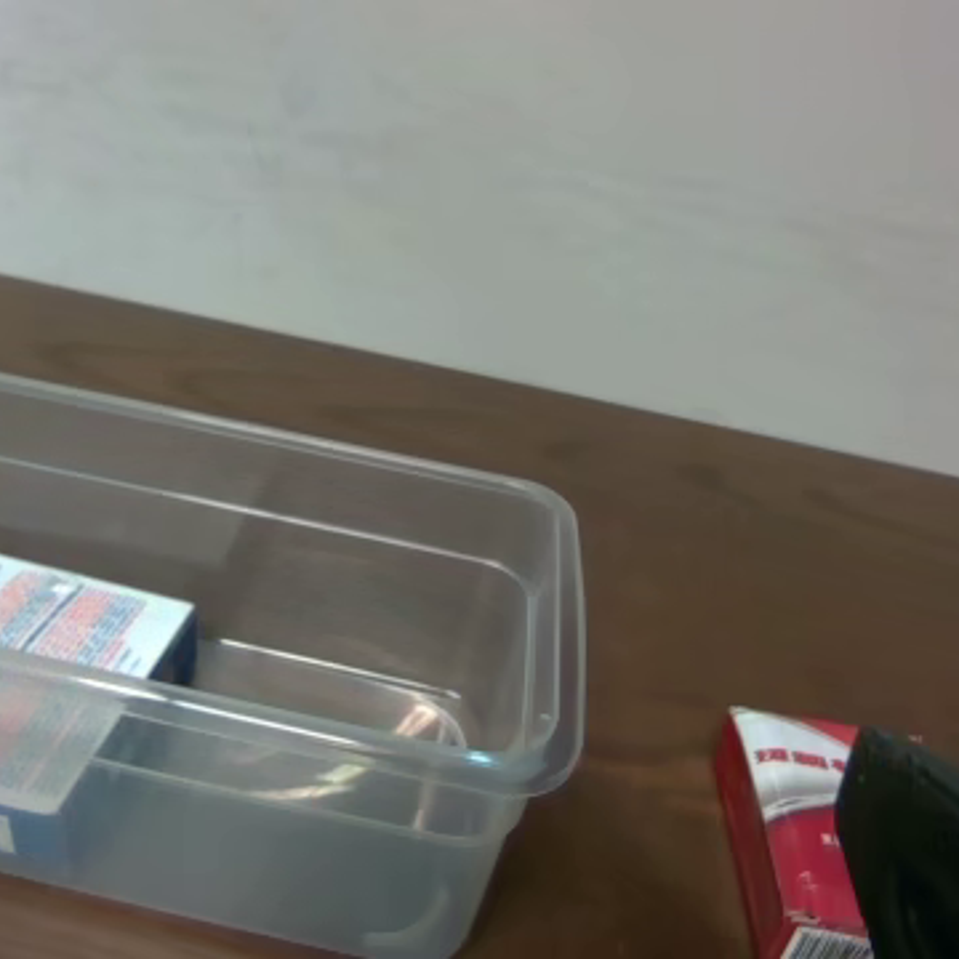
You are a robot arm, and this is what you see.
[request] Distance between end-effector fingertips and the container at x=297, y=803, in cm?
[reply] 13.5 cm
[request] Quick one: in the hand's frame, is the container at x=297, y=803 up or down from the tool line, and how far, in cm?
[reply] 9.5 cm down
